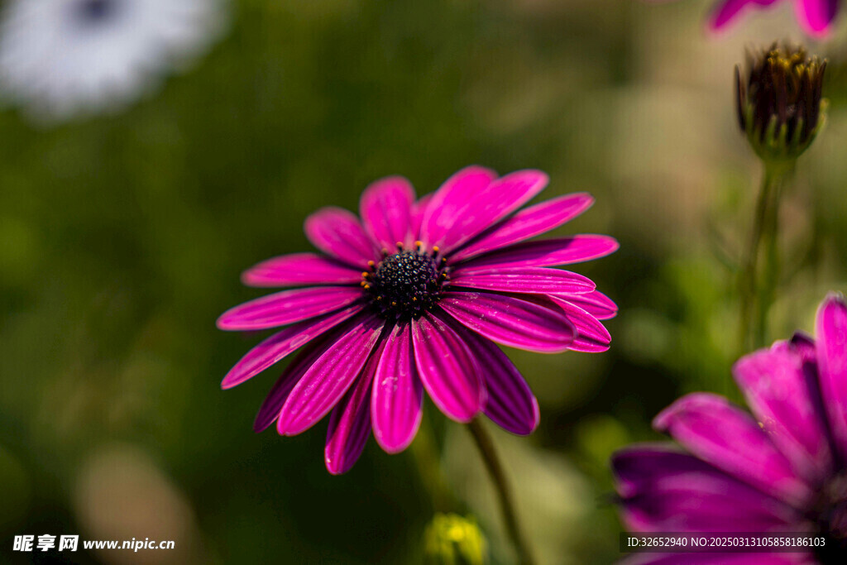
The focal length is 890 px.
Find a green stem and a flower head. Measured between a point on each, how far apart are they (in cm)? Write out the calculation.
Green stem: at (753, 268), depth ~ 14.5 cm
Flower head: at (421, 309), depth ~ 13.7 cm
Offset in the image plane ~ 5.4 cm
Depth offset = 14.5 - 13.7 = 0.8 cm
Straight-line distance = sqrt(offset in the image plane**2 + depth offset**2) = sqrt(5.4**2 + 0.8**2) = 5.5 cm
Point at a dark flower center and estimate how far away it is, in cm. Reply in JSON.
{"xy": [404, 282], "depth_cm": 13.9}
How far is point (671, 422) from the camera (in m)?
0.104
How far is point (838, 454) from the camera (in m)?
0.104
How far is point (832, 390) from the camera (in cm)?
10.5
